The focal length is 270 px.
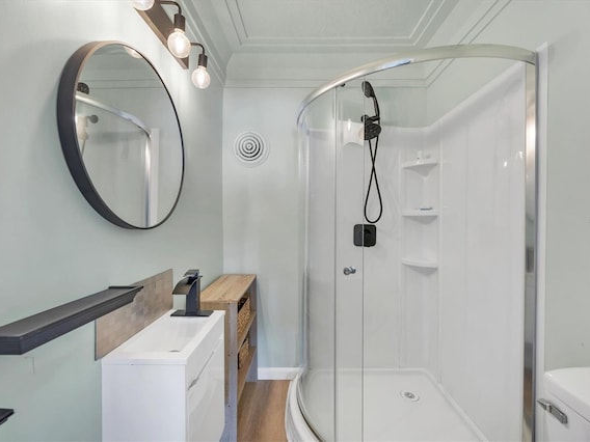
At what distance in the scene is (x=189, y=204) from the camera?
63.4 inches

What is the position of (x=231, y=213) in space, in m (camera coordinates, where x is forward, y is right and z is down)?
(2.19, -0.53, -0.06)

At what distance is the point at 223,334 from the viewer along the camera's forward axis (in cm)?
132

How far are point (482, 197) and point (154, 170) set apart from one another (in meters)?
1.68

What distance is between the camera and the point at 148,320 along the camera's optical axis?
1157 millimetres

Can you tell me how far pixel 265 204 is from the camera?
2.17 m

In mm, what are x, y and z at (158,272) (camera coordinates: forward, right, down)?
(1248, -644, 242)

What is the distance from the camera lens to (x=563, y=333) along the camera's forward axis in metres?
1.03

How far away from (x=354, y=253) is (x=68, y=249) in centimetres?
144

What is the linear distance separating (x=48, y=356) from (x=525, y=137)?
73.8 inches

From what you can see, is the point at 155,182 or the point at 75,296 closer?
the point at 75,296

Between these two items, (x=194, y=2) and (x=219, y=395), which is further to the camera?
(x=194, y=2)

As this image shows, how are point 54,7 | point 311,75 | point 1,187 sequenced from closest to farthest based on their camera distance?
point 1,187 < point 54,7 < point 311,75

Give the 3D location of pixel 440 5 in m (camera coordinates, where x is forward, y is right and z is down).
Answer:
(1.59, 0.87, -1.29)

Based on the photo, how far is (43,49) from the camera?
2.30 ft

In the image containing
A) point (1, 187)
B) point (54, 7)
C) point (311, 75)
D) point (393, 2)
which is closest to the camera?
point (1, 187)

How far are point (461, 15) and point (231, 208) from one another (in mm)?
1984

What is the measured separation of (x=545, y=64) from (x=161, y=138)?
5.51ft

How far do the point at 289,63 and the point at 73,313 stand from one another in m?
2.15

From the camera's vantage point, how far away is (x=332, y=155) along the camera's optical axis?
1693mm

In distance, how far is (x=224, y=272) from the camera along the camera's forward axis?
2183 millimetres

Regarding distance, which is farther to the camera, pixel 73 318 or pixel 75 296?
pixel 75 296

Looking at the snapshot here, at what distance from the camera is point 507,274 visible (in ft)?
4.19
